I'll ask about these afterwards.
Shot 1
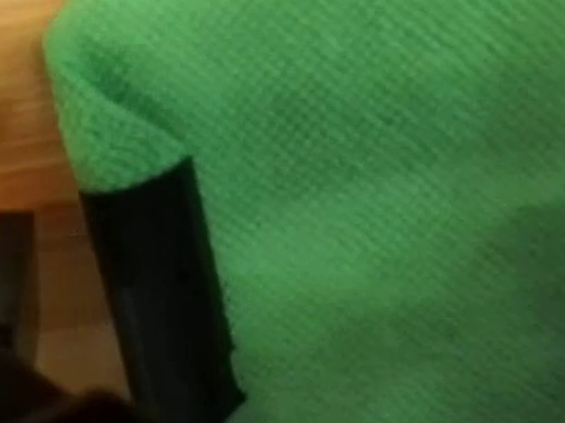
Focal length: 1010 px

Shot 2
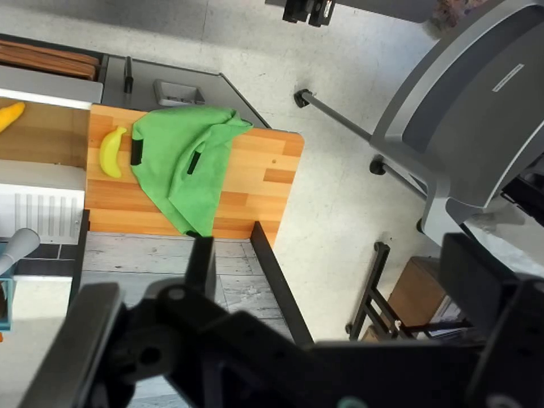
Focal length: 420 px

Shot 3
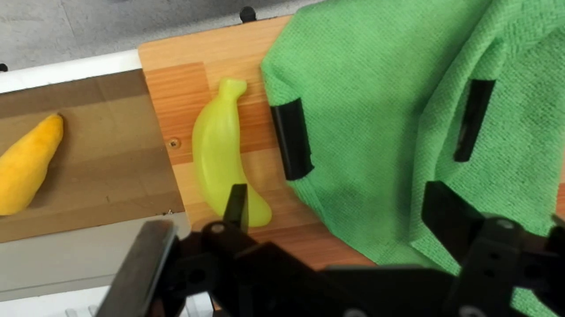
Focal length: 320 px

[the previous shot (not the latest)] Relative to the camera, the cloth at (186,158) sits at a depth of 27.6 in.
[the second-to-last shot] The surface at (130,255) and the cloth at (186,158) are 8.0 in apart.
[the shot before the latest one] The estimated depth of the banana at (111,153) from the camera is 27.5 in.
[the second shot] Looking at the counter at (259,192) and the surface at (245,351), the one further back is the counter at (259,192).
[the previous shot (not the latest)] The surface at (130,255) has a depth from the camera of 28.8 in.
